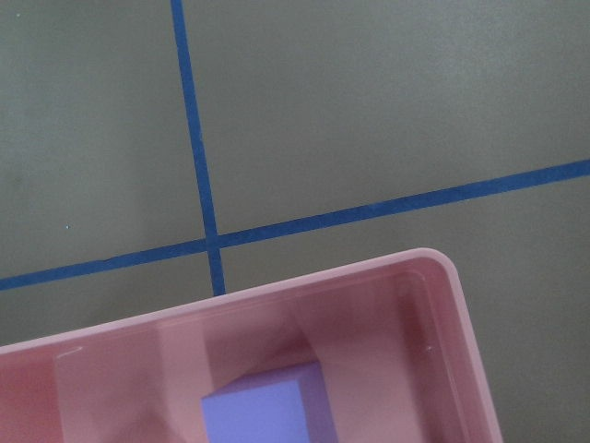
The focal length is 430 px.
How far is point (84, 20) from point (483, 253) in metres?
0.38

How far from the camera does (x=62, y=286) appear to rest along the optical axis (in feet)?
1.17

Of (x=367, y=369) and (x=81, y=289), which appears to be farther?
(x=81, y=289)

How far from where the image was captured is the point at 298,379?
0.800 ft

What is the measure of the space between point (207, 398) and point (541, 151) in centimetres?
26.3

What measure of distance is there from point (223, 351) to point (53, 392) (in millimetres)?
151

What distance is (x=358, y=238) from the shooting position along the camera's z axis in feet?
0.99

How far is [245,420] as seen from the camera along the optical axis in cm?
24.5

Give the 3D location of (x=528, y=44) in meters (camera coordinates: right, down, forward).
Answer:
(0.158, -0.118, 0.286)

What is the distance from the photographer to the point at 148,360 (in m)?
0.33

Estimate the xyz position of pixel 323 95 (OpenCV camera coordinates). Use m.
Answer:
(0.021, -0.093, 0.317)

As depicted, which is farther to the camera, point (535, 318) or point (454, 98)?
point (454, 98)

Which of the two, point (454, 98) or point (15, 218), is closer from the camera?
point (454, 98)

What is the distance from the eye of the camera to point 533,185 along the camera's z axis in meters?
0.28

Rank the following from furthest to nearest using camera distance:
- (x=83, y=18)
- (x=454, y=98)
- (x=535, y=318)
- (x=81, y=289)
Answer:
(x=83, y=18) → (x=81, y=289) → (x=454, y=98) → (x=535, y=318)

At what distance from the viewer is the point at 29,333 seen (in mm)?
358

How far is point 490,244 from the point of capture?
281 mm

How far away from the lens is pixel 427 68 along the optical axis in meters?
0.30

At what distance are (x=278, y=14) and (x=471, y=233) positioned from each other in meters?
0.22

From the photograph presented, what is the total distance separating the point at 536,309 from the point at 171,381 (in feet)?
0.86

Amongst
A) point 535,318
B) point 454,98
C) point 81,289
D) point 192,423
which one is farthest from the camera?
point 81,289

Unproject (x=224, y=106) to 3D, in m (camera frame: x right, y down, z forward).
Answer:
(-0.056, -0.089, 0.335)

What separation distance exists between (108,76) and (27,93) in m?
0.09
